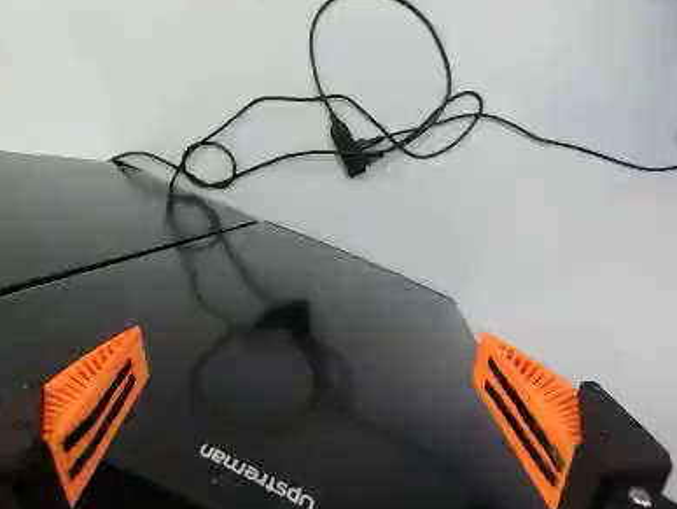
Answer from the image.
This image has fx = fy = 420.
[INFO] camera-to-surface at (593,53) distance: 85.9 centimetres
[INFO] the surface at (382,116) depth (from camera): 91.9 centimetres
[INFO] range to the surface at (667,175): 87.7 centimetres
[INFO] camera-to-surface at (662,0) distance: 83.3 centimetres
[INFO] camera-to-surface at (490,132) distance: 90.1 centimetres
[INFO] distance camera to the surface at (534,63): 87.3 centimetres
